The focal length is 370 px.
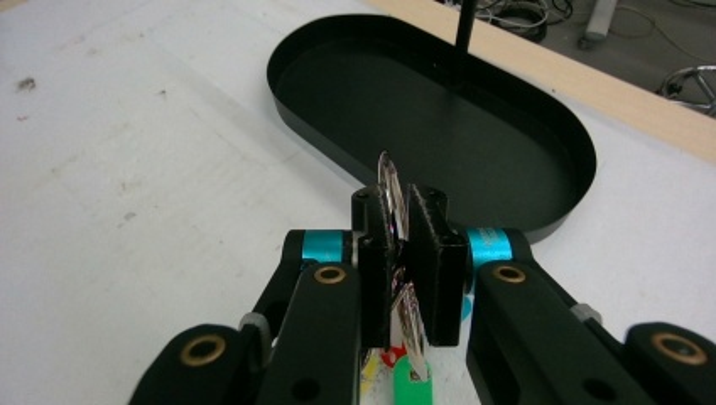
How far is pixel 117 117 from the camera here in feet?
1.158

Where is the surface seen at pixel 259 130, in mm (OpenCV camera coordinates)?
(-90, -65, 335)

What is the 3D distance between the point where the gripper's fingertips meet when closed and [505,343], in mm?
57

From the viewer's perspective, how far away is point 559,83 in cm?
37.4

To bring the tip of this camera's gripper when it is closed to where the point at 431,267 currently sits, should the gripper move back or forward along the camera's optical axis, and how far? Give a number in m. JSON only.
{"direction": "back", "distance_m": 0.030}

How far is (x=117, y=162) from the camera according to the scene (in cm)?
32.2

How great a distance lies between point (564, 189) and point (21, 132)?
49.2 cm

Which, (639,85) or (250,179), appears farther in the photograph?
(639,85)

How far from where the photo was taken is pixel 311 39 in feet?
1.243

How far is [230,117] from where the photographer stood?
0.346 metres

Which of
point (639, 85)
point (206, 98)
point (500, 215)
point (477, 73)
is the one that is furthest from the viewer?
point (639, 85)

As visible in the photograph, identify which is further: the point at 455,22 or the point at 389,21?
the point at 455,22

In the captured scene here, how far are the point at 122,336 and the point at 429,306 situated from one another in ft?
0.802

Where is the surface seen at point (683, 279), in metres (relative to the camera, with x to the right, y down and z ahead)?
(0.221, 0.052, 0.247)

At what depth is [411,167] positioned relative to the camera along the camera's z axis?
304 mm

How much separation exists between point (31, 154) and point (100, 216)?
114 mm

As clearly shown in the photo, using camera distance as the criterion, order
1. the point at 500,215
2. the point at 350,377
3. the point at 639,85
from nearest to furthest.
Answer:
the point at 350,377 → the point at 500,215 → the point at 639,85

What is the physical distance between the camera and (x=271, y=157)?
12.53 inches

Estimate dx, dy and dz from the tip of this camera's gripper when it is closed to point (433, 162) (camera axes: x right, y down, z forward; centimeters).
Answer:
(5.4, -3.9, 19.3)

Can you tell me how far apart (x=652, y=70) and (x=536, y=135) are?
4.637ft

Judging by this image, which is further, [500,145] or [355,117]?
[355,117]

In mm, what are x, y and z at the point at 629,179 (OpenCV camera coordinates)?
(216, -18, 290)

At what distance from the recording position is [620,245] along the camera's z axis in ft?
0.858

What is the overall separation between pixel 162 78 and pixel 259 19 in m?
0.131

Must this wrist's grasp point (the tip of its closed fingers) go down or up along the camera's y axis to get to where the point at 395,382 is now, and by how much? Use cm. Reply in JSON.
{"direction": "down", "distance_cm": 10.0}

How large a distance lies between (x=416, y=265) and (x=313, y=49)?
1.133ft

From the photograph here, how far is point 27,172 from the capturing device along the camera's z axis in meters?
0.322
